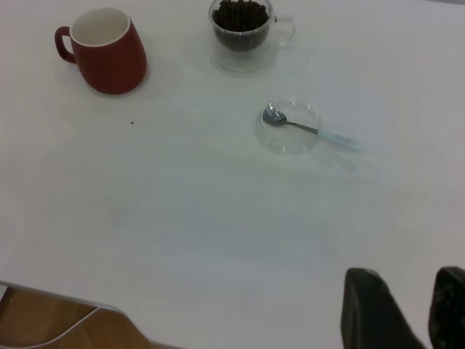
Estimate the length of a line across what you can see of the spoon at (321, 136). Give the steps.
Physical span: about 13.0 cm
Edge pixels: (264, 112), (356, 151)
Apparent span = sqrt((356 - 264)^2 + (151 - 112)^2) = 100 px
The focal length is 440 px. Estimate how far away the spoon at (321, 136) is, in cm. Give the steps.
Depth = focal length * physical span / apparent span = 440 * 13.0 / 100 = 57.2 cm
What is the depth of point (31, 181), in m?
0.554
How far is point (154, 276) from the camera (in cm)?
48.6
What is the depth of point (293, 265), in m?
0.486
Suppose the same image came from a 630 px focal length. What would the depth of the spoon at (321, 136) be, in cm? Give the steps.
Depth = focal length * physical span / apparent span = 630 * 13.0 / 100 = 81.9 cm
